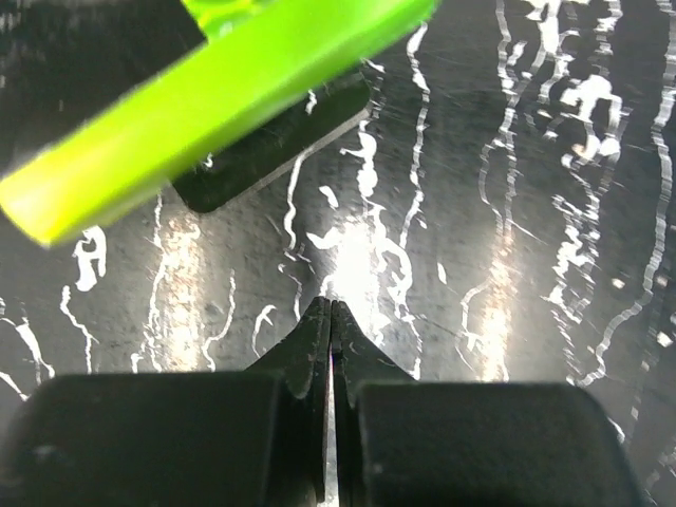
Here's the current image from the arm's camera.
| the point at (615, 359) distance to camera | 0.232 metres. |
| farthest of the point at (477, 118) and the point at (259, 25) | The point at (477, 118). |
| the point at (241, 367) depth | 0.086 metres. |
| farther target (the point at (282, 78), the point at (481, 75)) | The point at (481, 75). |
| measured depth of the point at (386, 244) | 0.203 metres. |
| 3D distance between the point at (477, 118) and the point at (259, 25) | 0.152 metres. |
